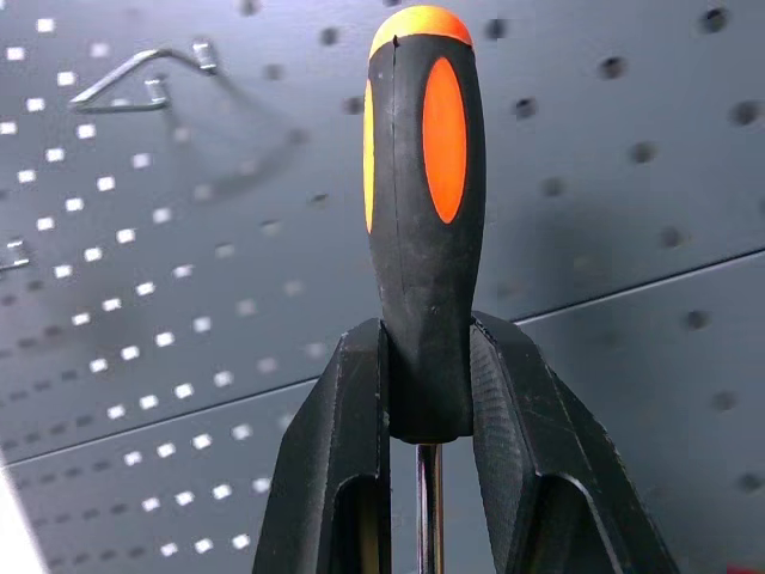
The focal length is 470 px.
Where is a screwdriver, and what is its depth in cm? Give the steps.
Position in the image: (423, 113)
Endpoints: (378, 289), (473, 289)
Apparent size = 473 - 378 = 95 px
Real size ≈ 1.8 cm
Distance from the camera = focal length * real size / apparent size = 470 * 1.8 / 95 = 8.9 cm
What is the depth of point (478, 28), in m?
0.149
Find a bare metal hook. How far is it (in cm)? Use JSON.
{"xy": [203, 62], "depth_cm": 17.6}
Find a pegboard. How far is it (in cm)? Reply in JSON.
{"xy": [195, 280], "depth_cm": 19.3}
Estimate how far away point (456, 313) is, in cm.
8.6
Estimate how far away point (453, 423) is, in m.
0.087
